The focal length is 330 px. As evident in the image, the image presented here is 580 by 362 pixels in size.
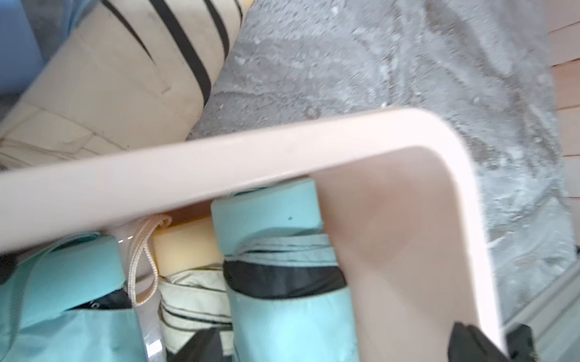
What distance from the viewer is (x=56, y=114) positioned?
0.14m

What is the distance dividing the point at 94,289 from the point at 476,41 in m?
0.40

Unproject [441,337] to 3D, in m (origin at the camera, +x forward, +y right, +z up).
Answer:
(0.129, 0.062, -0.059)

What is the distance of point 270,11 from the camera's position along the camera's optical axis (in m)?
0.23

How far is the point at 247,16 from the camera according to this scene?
8.78 inches

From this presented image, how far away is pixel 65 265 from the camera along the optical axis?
157 millimetres

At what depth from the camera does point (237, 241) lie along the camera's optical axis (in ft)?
0.48

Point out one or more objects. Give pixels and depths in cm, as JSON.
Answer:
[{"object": "teal umbrella", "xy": [289, 361], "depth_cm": 14.1}, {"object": "storage box", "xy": [231, 159], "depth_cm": 7.5}]

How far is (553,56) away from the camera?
442 millimetres

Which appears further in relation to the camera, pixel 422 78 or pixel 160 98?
pixel 422 78

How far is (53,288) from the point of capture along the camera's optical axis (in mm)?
154

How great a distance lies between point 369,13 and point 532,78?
0.29 m

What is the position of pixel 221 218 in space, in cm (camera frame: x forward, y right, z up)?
(14.9, -2.9, -1.5)

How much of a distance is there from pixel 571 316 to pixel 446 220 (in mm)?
491

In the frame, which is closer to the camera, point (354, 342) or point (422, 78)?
point (354, 342)

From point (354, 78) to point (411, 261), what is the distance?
0.17 meters

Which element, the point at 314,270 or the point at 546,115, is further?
the point at 546,115

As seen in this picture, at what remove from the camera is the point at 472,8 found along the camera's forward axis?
1.093 ft
